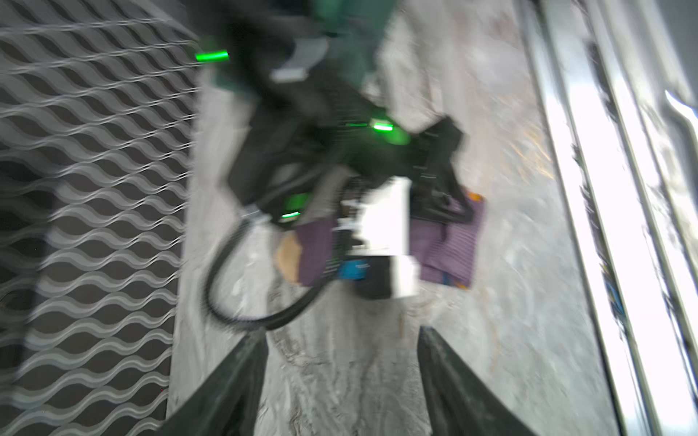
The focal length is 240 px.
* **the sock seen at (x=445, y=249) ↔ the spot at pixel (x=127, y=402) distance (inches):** 27.5
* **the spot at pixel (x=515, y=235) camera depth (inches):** 9.5
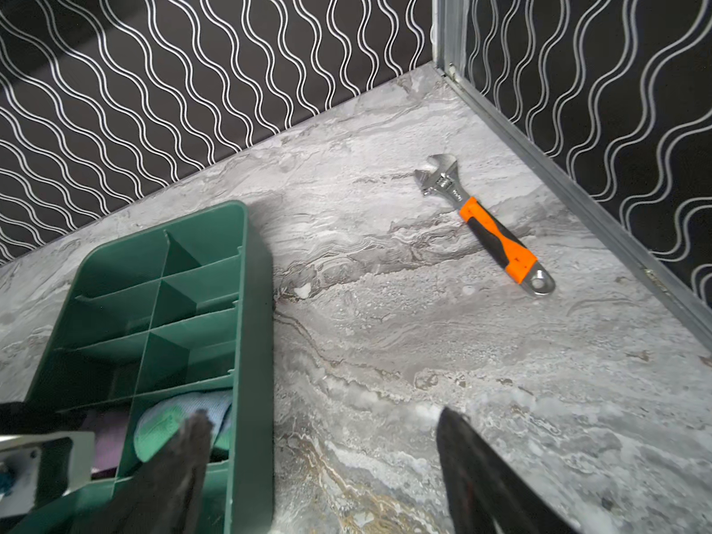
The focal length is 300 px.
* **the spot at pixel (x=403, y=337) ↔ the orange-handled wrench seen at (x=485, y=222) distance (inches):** 5.4
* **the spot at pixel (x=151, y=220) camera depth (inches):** 18.8
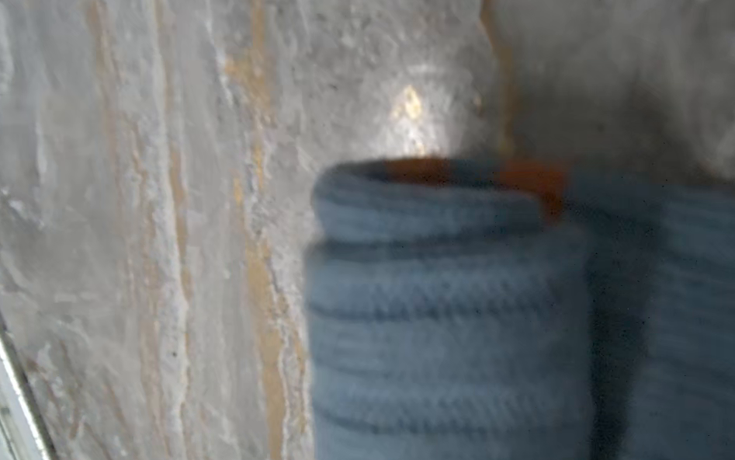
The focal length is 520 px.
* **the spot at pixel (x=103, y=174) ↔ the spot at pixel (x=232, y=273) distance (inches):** 1.6
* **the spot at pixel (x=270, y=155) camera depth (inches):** 4.0
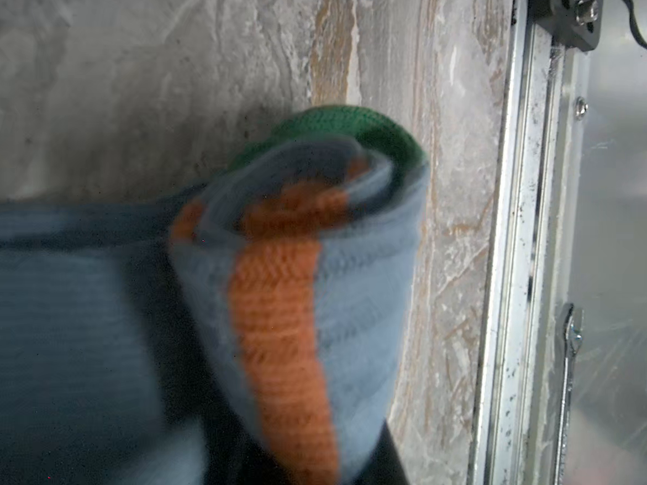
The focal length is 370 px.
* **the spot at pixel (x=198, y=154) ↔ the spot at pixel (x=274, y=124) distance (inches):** 0.8
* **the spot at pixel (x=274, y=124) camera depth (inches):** 3.6
